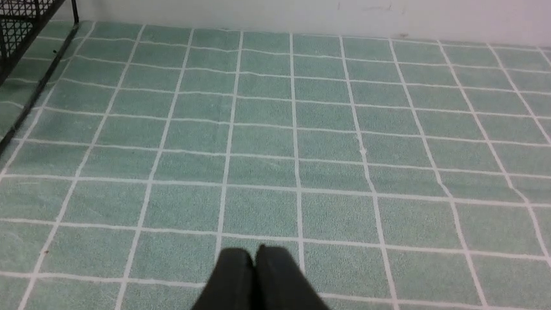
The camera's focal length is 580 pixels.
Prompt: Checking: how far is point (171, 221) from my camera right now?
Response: roughly 34.8 cm

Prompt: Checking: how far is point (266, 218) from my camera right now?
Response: roughly 35.7 cm

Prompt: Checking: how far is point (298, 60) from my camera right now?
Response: roughly 53.1 cm

